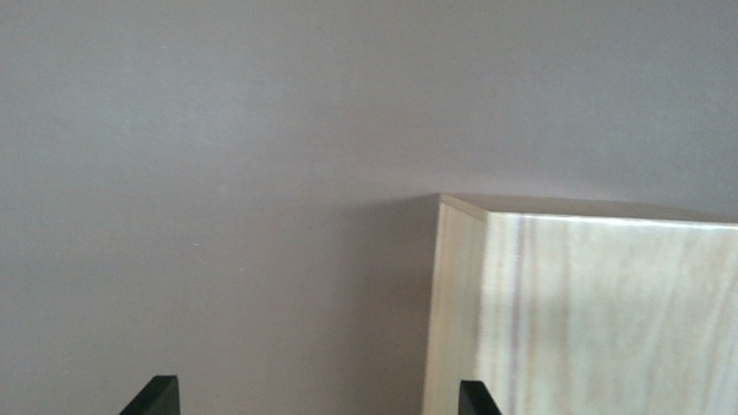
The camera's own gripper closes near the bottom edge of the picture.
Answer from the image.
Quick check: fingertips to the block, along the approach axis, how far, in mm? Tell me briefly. Something like 238 mm.
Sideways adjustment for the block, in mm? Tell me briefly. Something like 218 mm right.
